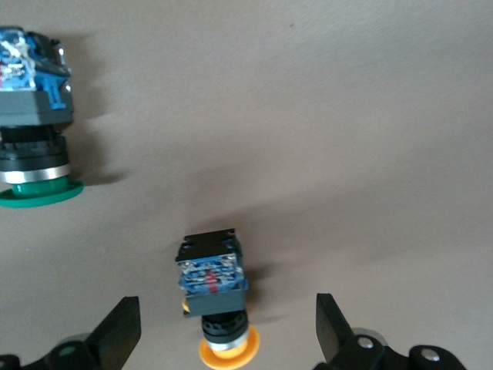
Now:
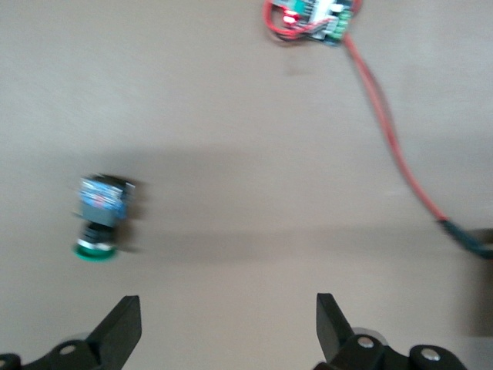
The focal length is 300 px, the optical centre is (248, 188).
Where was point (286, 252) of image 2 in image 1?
[386, 89]
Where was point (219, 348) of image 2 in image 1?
[306, 293]
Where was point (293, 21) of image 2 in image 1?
out of view
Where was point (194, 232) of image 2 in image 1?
[210, 104]
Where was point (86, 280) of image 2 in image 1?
[56, 255]
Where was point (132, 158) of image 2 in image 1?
out of view
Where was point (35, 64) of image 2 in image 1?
out of view
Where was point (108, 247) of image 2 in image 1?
[60, 173]
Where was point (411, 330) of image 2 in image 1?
out of view
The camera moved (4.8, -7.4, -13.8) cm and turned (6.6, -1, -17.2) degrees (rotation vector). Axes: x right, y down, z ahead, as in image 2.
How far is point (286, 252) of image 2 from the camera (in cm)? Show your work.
Same point in image 1: (386, 89)
Lens distortion: small
Corrected for the turn = (386, 89) rotated by (-6.6, 1, 17.2) degrees = (407, 170)
Shift in x = 407 − 286 = 121 px
Pixels from centre = 407 − 248 = 159 px
Depth = (focal length × move right − pixels from centre × move ahead) / shift = (300 × 4.8 − 159 × (-13.8)) / 121 = (1440 − (-2194.2)) / 121 = 3634.2 / 121 = 30.0 cm
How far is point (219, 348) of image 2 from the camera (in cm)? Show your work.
Same point in image 1: (306, 293)
Lens distortion: small
Corrected for the turn = (306, 293) rotated by (-6.6, 1, 17.2) degrees = (274, 348)
Shift in x = 274 − 219 = 55 px
Pixels from centre = 274 − 248 = 26 px
Depth = (focal length × move right − pixels from centre × move ahead) / shift = (300 × 4.8 − 26 × (-13.8)) / 55 = (1440 − (-358.8)) / 55 = 1798.8 / 55 = 32.7 cm
